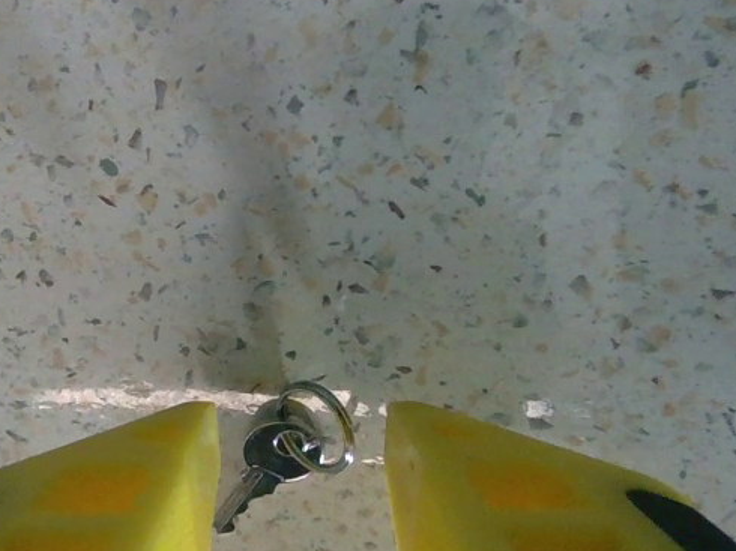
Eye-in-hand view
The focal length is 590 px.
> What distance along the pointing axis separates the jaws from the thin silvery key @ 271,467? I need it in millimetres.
~6 mm
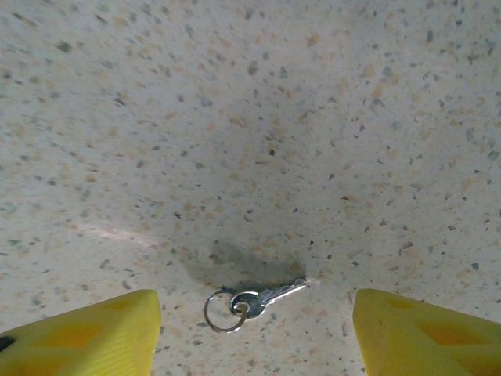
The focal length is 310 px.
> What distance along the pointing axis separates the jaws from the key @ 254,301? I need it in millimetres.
~17 mm
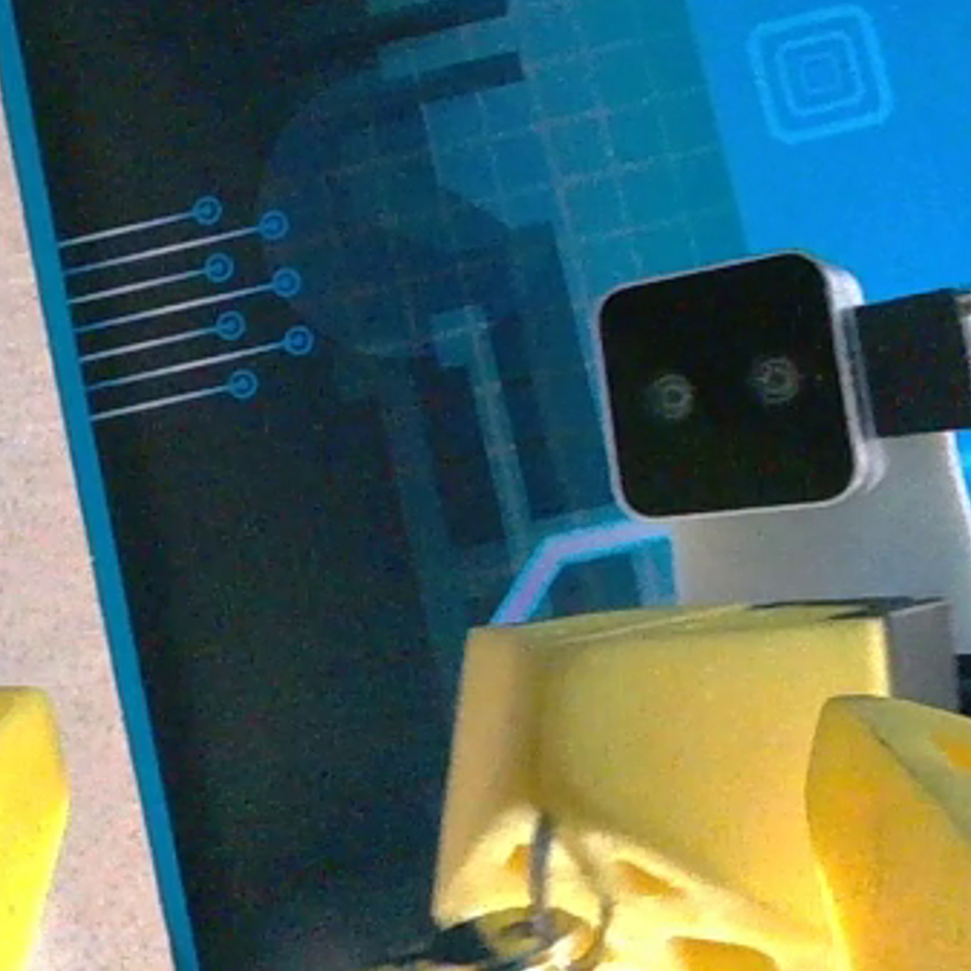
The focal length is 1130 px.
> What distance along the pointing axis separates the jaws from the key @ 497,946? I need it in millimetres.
~5 mm
